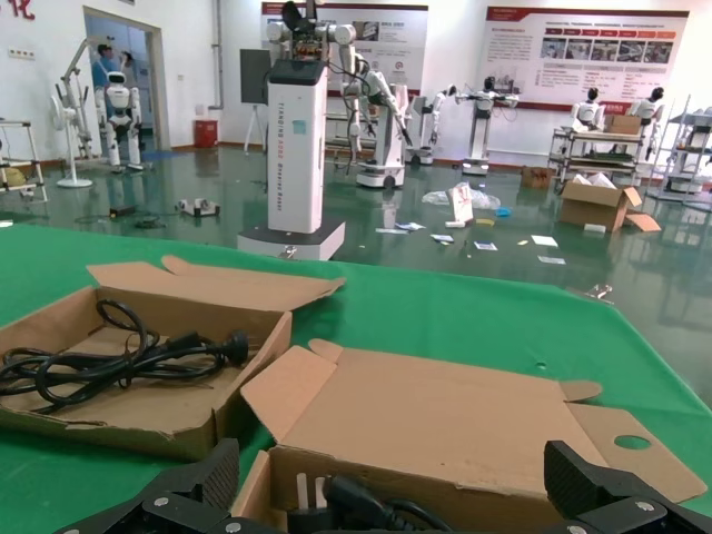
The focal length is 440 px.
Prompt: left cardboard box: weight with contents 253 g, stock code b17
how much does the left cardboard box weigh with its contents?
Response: 253 g

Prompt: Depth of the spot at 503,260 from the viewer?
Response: 3.16m

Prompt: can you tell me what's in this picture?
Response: two open cardboard boxes with black cables sit on a green-covered table, with several robots, posters and scattered items in the room behind.

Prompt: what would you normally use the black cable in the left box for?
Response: it's normally used to carry electrical power to a device.

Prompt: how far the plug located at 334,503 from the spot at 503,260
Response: 3.09m

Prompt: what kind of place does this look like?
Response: it looks like a robotics lab or workshop with a shiny green floor.

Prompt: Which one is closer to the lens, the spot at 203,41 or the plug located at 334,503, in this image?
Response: The plug located at 334,503

